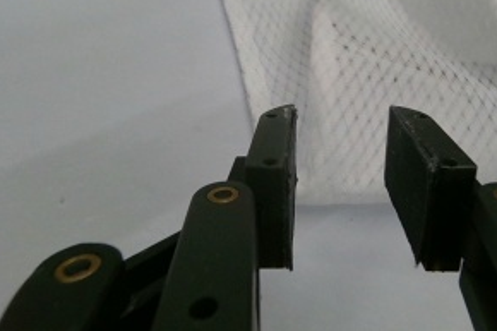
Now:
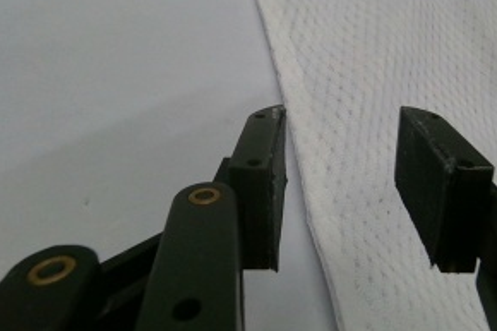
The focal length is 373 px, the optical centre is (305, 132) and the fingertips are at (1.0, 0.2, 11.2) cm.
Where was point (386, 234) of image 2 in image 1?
[364, 230]
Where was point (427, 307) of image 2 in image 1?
[411, 305]
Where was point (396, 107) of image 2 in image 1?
[361, 106]
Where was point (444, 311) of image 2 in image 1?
[428, 309]
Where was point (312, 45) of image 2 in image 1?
[274, 47]
